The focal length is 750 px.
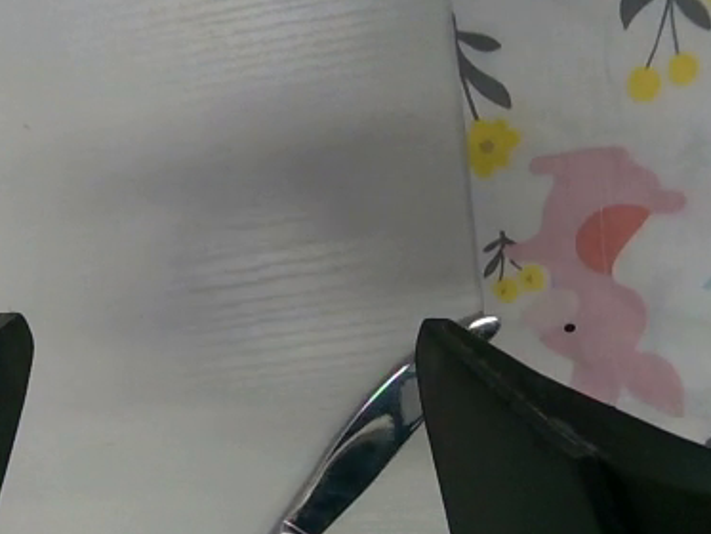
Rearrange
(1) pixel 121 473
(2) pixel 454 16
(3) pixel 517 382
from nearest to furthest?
(3) pixel 517 382
(2) pixel 454 16
(1) pixel 121 473

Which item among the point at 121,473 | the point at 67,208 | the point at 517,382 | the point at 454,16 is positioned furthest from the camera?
the point at 121,473

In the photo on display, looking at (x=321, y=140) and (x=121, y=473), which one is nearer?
(x=321, y=140)

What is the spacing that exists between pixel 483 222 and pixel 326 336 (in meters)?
0.053

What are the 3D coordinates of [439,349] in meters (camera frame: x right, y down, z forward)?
(0.015, 0.015, 0.138)

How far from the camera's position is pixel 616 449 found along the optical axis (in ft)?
0.281

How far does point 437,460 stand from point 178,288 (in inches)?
3.93

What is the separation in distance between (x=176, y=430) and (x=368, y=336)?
68 mm

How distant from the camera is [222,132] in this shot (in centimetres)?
19.5

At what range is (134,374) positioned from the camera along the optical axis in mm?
221

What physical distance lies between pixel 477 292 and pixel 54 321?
0.124 m

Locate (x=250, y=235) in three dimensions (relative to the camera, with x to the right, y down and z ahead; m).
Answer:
(-0.029, -0.009, 0.204)

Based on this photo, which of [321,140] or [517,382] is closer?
[517,382]

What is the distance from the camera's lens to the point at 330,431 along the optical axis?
0.729ft

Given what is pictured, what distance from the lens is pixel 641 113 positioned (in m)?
0.187

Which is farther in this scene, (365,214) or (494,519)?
(365,214)

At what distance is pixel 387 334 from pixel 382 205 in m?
0.037

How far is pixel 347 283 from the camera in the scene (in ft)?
0.678

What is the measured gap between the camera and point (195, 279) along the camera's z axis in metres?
0.209

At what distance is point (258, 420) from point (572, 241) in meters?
0.102

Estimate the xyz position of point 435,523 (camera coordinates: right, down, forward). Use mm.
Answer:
(23, 77, 230)

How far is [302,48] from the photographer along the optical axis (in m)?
0.186

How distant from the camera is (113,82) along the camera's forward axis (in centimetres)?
19.2
